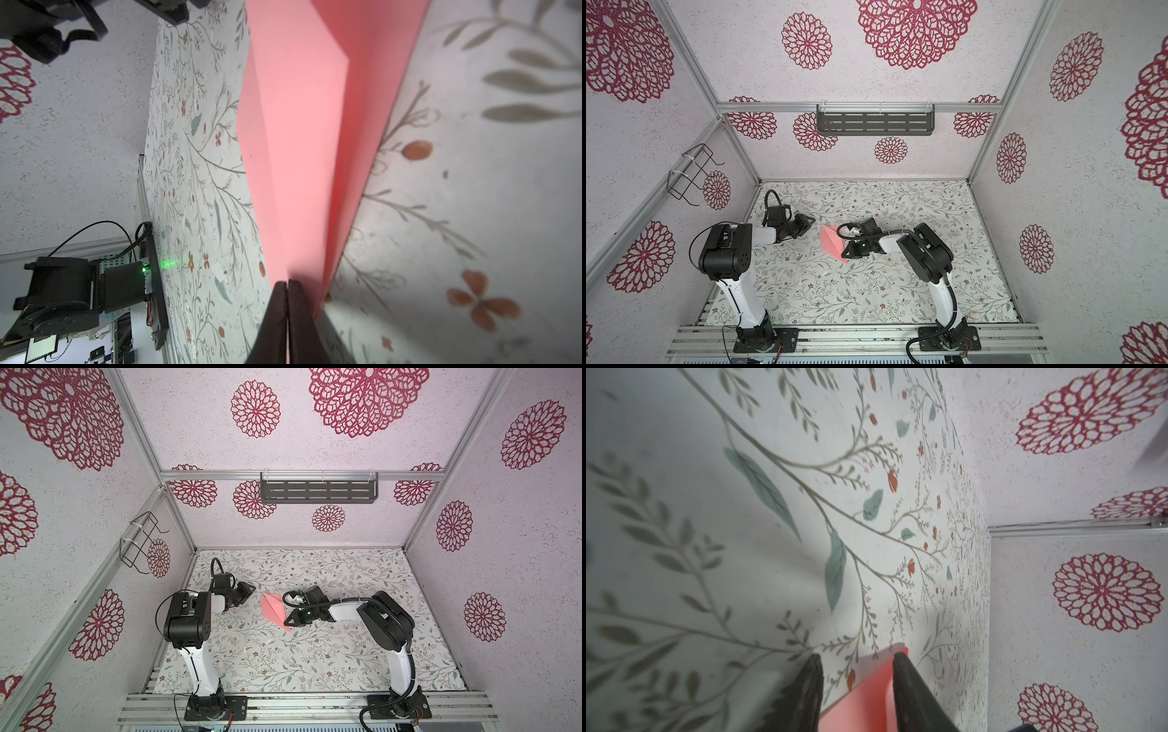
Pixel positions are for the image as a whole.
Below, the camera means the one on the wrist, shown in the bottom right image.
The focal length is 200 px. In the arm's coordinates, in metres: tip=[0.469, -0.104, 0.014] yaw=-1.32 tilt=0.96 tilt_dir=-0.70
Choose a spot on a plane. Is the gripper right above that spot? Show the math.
Plane: pixel (860, 699)
Going straight down, the gripper lands at: (830, 653)
Offset right in the image ≈ 0.025 m
Offset up in the image ≈ -0.035 m
Image right, in the arm's axes = (cos(yaw), sin(yaw)) = (cos(-1.32), sin(-1.32)) = (0.248, -0.969)
Image up, in the arm's axes = (-sin(yaw), cos(yaw)) = (0.969, 0.248)
Move = offset right · image right + offset up · image up = 0.025 · (0.248, -0.969) + (-0.035) · (0.969, 0.248) = (-0.028, -0.033) m
New position = tip + move = (0.469, -0.104) + (-0.028, -0.033) = (0.441, -0.137) m
Distance to move = √((-0.028)² + (-0.033)²) = 0.043 m
Lined up (within 0.02 m)? 0.043 ≥ 0.02, so no
